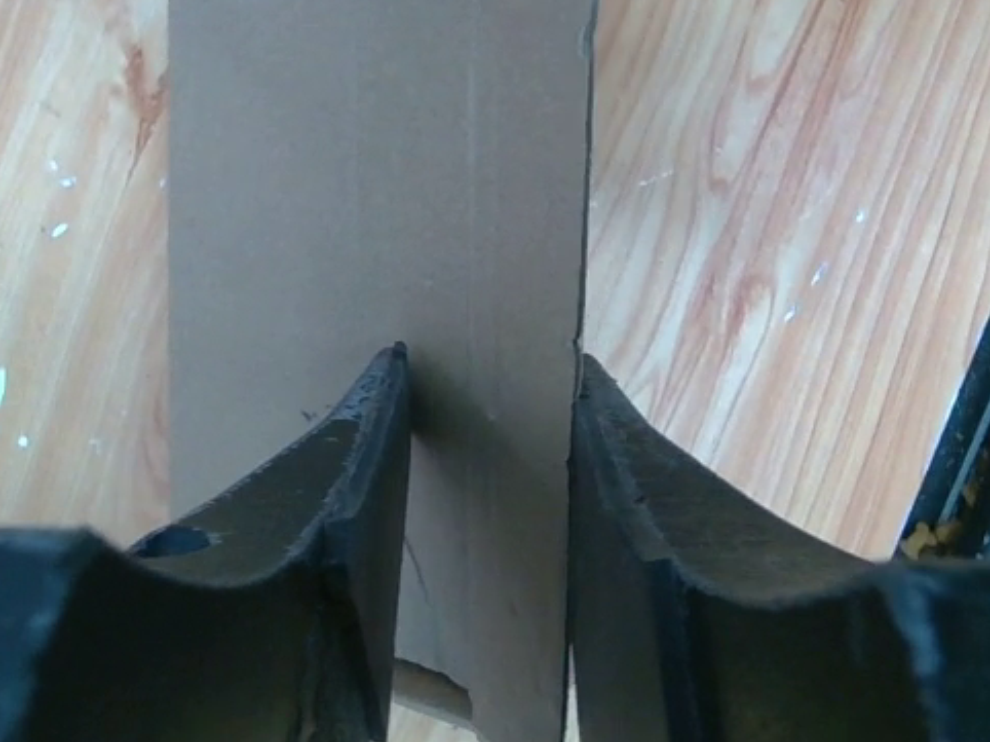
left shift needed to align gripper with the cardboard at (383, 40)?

Yes

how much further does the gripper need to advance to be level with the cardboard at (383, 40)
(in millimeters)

41

